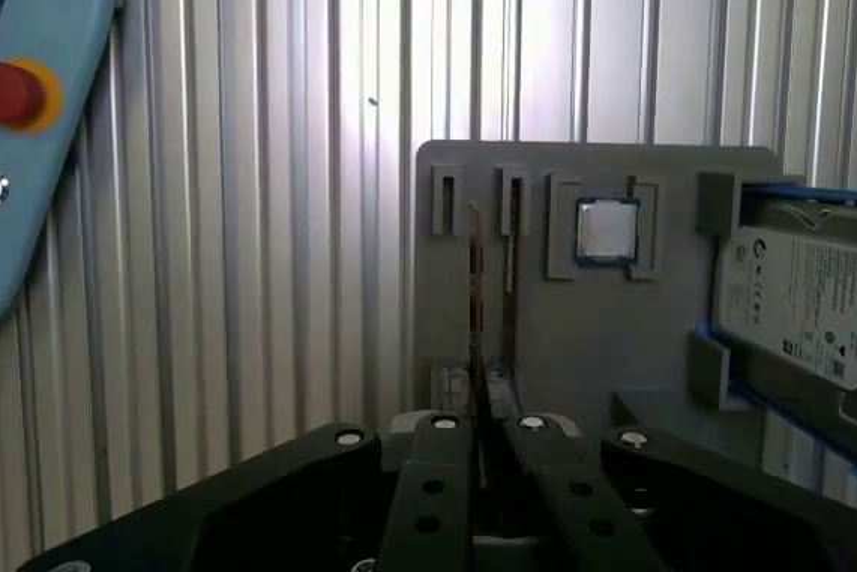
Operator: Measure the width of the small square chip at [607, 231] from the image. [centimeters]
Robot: approx. 3.3 centimeters
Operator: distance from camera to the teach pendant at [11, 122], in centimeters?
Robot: approx. 29.3 centimeters
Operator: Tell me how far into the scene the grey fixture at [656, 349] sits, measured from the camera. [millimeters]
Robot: approx. 344 millimeters
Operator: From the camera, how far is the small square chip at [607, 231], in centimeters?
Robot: approx. 32.4 centimeters
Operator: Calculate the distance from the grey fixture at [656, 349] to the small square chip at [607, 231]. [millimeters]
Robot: approx. 80 millimeters
